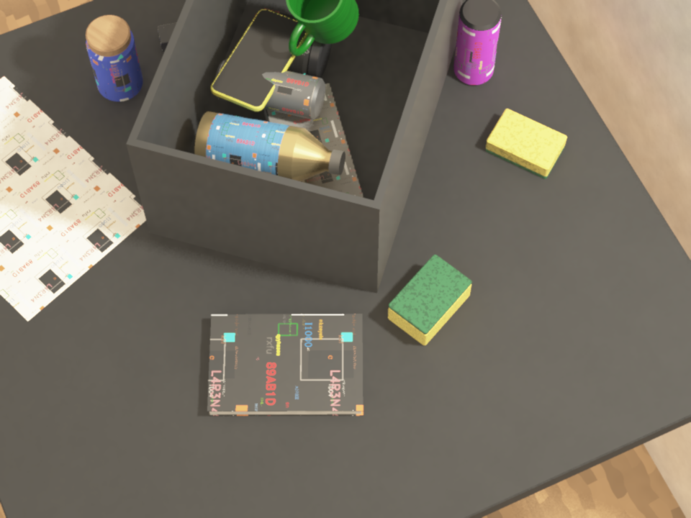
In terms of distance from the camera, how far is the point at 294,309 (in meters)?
1.903

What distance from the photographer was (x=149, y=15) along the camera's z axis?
2.100 metres

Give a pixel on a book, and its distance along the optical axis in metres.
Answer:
[286, 365], 1.853 metres

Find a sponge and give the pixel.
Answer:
[429, 299]

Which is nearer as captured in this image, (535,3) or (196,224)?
(196,224)

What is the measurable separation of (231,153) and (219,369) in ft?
0.871

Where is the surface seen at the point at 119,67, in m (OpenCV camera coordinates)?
(-0.288, -0.244, 1.965)

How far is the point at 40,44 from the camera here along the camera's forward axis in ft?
6.822

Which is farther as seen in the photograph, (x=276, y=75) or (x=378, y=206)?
(x=276, y=75)

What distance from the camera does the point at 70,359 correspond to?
187.5 cm

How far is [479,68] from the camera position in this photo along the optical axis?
200.7 cm

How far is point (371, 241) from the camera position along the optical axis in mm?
1790

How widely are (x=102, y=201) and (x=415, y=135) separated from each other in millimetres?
414

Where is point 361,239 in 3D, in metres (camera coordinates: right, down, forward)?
(0.019, -0.022, 1.794)

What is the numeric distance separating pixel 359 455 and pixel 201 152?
421mm

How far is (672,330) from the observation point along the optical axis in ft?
6.192

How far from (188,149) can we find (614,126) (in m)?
0.628

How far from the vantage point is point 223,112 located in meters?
2.027

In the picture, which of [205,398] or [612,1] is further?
[612,1]
